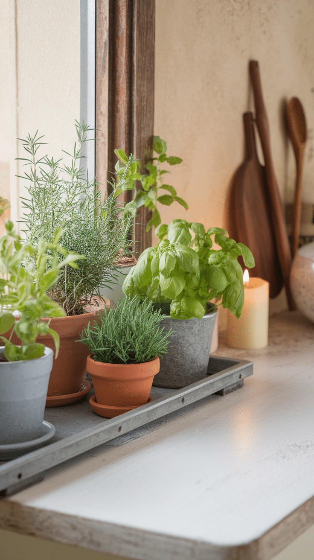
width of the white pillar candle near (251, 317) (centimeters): 8.2
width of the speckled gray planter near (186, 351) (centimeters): 9.2
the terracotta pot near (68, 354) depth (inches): 48.3
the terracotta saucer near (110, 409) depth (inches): 46.8
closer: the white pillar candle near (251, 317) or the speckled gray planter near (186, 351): speckled gray planter
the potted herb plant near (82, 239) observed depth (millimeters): 1270
